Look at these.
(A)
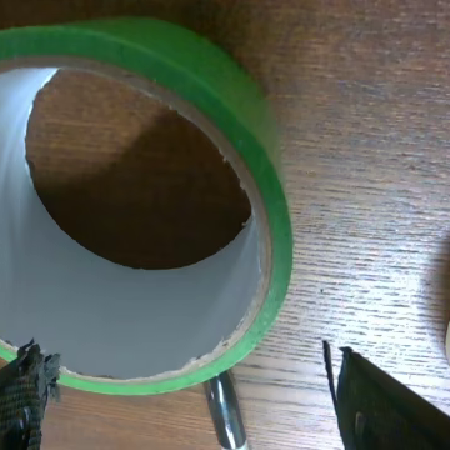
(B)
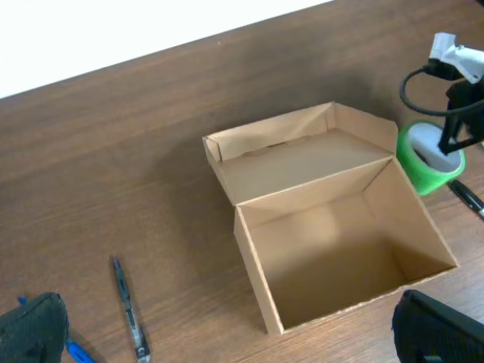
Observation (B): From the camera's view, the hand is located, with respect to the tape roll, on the left.
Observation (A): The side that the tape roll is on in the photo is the left.
